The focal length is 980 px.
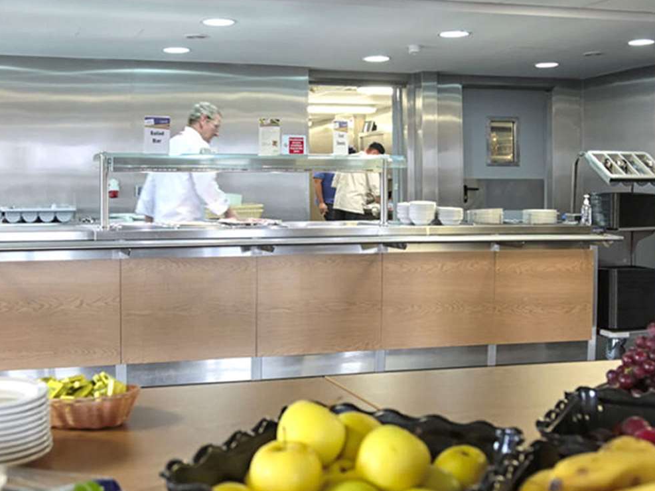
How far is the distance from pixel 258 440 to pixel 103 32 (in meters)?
6.32

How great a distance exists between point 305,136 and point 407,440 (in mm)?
7955

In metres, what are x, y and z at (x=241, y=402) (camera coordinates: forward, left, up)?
(1.73, 0.15, -0.28)

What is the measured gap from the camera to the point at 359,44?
761cm

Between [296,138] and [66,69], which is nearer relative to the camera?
[296,138]

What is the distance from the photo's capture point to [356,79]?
30.3ft

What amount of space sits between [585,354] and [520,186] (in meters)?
4.41

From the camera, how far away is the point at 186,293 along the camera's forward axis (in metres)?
4.81

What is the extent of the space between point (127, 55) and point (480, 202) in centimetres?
385

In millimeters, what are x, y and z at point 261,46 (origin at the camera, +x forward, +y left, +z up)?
(7697, 517, 1563)

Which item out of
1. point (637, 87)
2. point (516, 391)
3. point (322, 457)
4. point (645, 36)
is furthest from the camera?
point (637, 87)

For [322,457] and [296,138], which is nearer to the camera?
[322,457]

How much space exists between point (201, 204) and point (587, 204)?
261cm

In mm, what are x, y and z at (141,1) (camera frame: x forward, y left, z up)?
(5940, 1132, 1478)

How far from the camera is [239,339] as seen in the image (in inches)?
195

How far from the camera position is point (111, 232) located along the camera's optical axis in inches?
183

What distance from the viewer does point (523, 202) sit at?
398 inches

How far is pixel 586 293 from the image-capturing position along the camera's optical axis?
5825 millimetres

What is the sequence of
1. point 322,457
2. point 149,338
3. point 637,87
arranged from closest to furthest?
point 322,457
point 149,338
point 637,87

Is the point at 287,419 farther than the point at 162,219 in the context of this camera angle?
No

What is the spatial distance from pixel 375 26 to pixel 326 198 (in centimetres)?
447

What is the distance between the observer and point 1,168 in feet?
26.6

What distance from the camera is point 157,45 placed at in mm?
7568
